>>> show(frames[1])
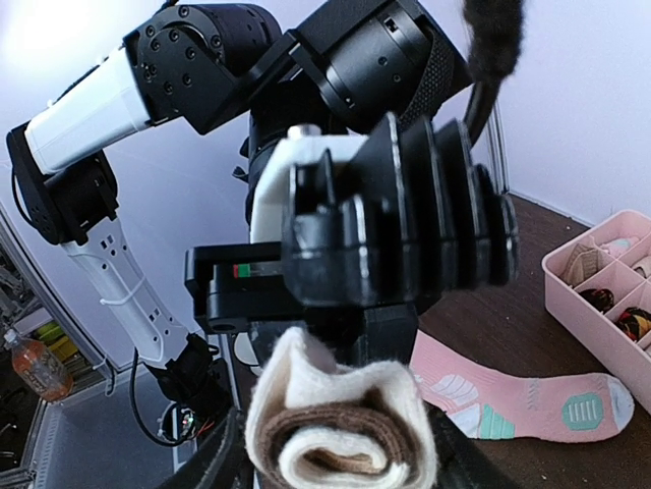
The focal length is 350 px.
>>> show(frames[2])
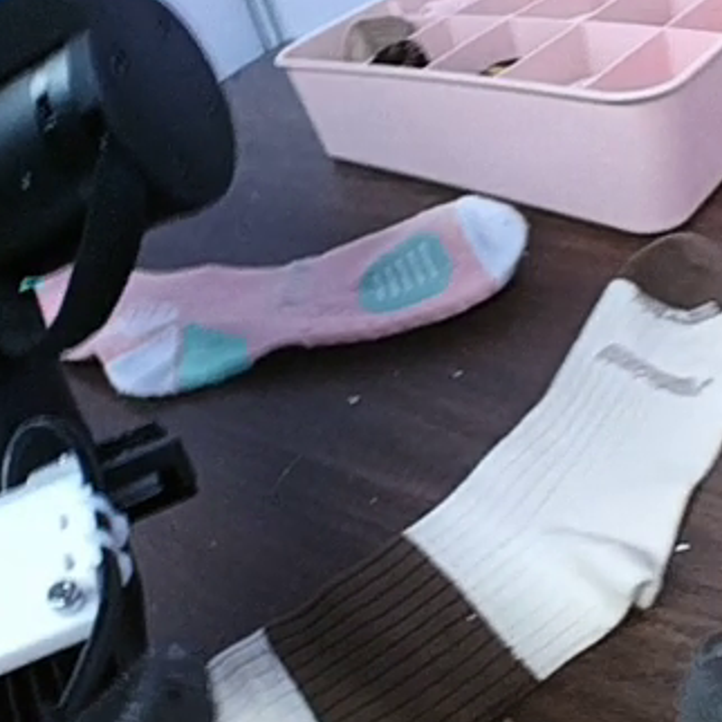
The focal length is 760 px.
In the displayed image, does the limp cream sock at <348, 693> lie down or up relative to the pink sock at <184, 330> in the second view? down
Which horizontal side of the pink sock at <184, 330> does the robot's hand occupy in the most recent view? right
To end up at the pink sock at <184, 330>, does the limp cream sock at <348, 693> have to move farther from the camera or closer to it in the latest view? farther
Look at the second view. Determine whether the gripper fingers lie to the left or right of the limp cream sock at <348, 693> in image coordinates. right
